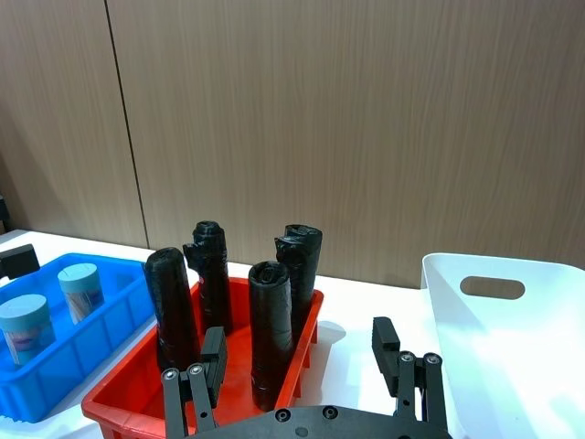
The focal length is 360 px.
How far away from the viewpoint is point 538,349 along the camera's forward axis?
45.4 cm

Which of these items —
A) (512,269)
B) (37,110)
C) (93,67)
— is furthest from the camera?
(37,110)

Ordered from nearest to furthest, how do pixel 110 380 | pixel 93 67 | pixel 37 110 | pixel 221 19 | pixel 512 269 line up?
pixel 110 380, pixel 512 269, pixel 221 19, pixel 93 67, pixel 37 110

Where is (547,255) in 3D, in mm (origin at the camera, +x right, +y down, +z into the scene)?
(372, 52, 518)

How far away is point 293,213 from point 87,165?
43.8cm

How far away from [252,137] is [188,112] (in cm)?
12.3

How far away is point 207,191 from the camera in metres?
0.66

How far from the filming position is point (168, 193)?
2.240 feet

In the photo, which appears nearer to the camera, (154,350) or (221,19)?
(154,350)

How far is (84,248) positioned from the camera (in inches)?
30.07

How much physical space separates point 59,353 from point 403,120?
0.52m

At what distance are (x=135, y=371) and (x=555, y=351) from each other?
1.617 ft

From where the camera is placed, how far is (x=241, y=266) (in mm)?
692

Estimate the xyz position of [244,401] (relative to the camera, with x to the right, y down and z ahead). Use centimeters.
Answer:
(-5.1, 20.1, 39.5)

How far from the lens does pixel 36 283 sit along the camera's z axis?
0.52 meters

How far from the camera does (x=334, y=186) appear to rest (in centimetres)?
58.2

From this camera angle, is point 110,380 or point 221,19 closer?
point 110,380

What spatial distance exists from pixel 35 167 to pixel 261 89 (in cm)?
55.0

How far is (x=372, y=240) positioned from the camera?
59.7 cm

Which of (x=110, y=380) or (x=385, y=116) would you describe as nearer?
(x=110, y=380)

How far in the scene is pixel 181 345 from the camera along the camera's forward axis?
383 mm

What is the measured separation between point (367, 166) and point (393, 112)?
8.7 centimetres

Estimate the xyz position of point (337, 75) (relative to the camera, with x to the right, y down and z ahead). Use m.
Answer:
(0.068, -0.209, 0.520)
